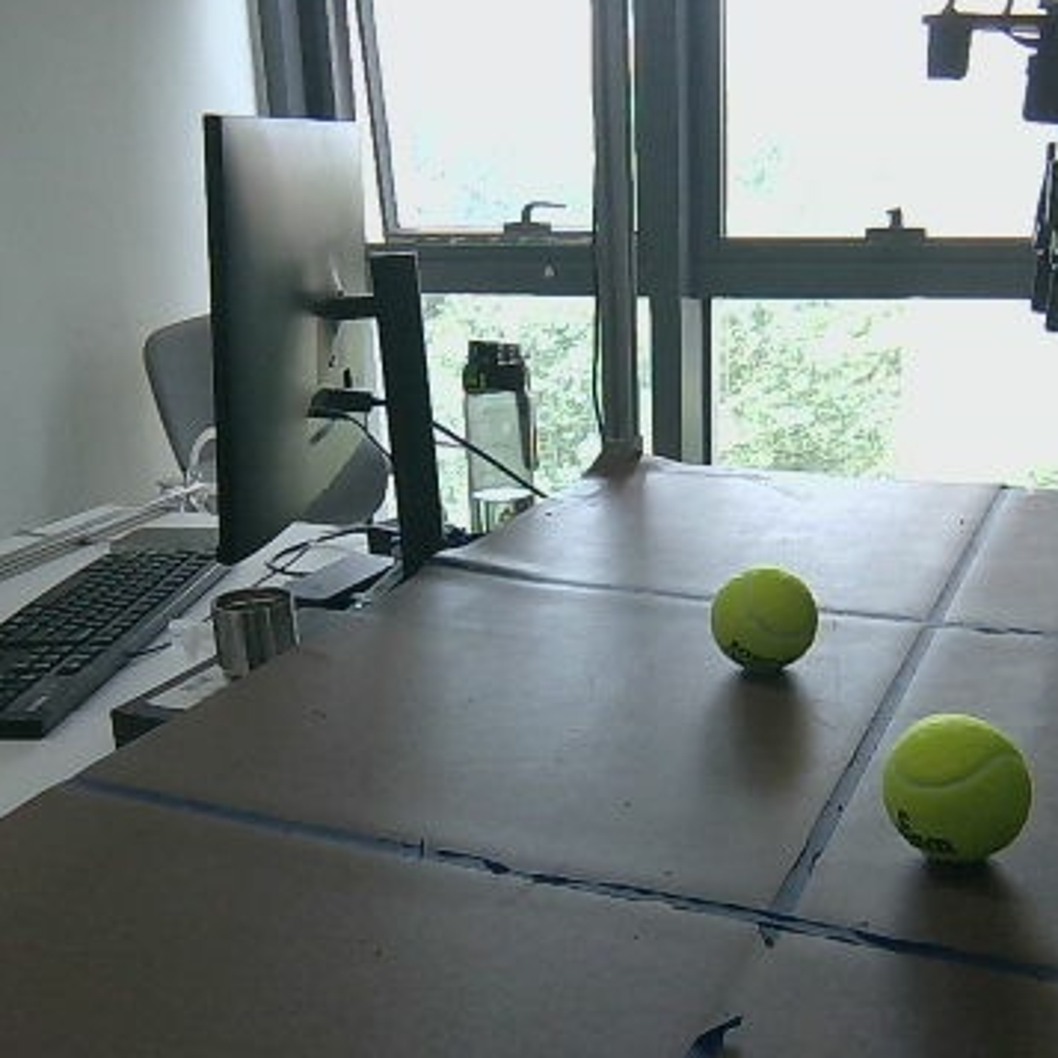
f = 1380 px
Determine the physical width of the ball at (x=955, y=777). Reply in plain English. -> From the image, the width of the ball at (x=955, y=777) is estimated at 6.4 centimeters.
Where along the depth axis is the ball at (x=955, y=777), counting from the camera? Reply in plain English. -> Measured from the camera, the ball at (x=955, y=777) is 61.5 centimeters away.
